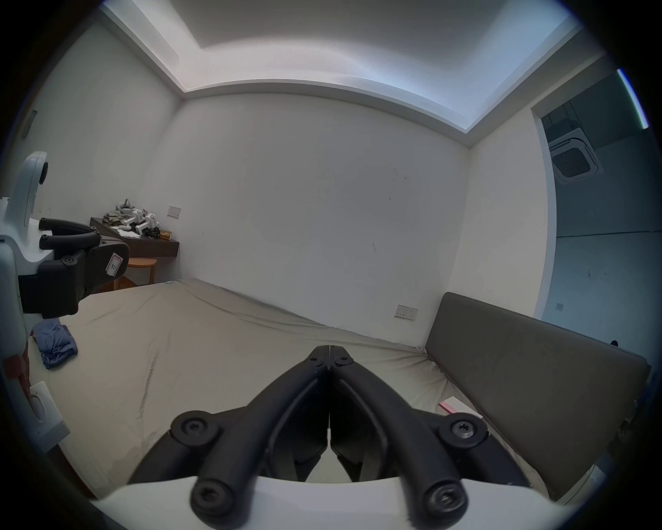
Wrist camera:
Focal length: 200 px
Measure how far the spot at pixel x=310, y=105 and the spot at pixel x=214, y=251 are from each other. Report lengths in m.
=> 1.51
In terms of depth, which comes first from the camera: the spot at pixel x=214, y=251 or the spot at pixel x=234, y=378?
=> spot at pixel x=234, y=378
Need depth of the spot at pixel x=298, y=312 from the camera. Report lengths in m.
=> 1.42
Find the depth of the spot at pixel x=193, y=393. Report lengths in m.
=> 0.41
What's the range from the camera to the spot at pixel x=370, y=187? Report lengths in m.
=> 1.38
